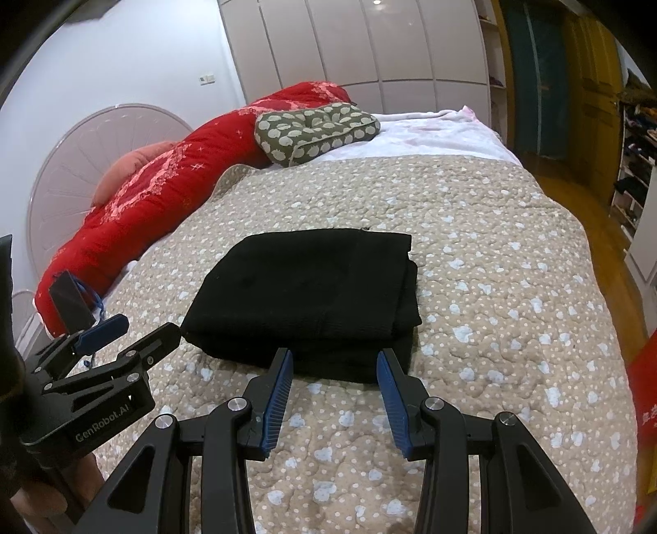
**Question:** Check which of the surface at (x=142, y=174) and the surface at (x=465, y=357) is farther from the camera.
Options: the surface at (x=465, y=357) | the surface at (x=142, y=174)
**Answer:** the surface at (x=142, y=174)

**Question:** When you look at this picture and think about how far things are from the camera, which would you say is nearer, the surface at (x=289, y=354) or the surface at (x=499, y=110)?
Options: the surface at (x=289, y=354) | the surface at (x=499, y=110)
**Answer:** the surface at (x=289, y=354)

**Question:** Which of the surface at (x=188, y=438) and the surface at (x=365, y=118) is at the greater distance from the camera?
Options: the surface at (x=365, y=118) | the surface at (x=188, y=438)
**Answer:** the surface at (x=365, y=118)

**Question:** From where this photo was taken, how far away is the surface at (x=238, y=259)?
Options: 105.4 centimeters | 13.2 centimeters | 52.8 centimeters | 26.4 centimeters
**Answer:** 26.4 centimeters

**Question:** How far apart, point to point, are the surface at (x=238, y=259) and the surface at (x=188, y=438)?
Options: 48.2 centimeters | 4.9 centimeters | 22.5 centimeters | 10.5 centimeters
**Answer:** 22.5 centimeters

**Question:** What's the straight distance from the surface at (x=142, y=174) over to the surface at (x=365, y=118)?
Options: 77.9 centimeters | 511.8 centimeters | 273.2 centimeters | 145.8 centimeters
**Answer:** 77.9 centimeters

